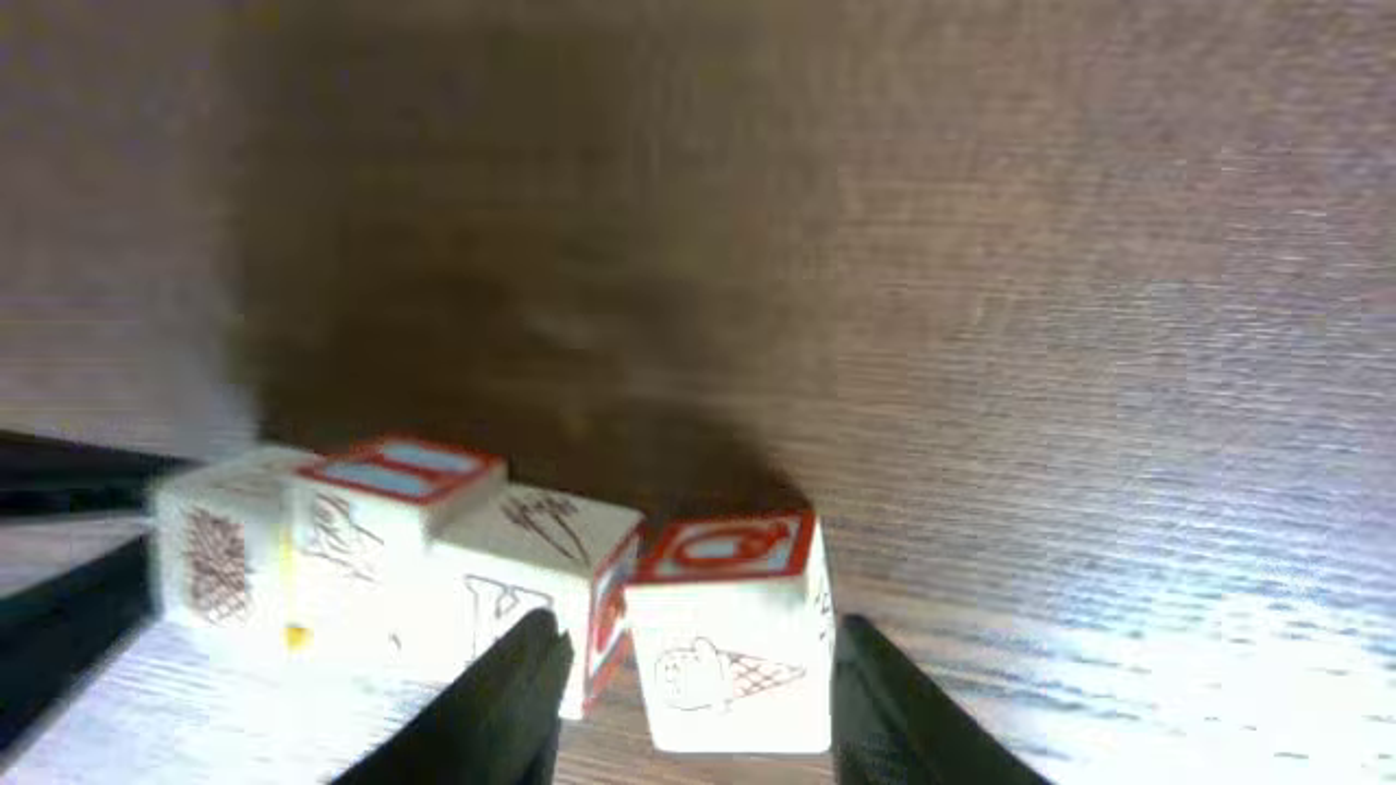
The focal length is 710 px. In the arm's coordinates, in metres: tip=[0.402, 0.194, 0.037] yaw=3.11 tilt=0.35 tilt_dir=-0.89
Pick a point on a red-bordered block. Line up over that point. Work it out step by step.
Red-bordered block: pixel (738, 546)
Going straight down, the gripper lands at: (708, 610)
Offset right in the picture ~ 0.002 m
Offset up in the picture ~ 0.004 m
Picture right, in the arm's axes = (cos(yaw), sin(yaw)) = (cos(3.11), sin(3.11)) = (-1.000, 0.032)
Picture up, in the arm's axes = (-sin(yaw), cos(yaw)) = (-0.032, -1.000)
Move = offset right * picture right + offset up * picture up = 0.002 * (-1.000, 0.032) + 0.004 * (-0.032, -1.000) = (-0.002, -0.004) m
Goal = tip + move = (0.402, 0.194) + (-0.002, -0.004) = (0.400, 0.190) m
Length of the move = sqrt((-0.002)**2 + (-0.004)**2) = 0.004 m
Lined up already (within 0.02 m)? 0.004 < 0.02, so yes
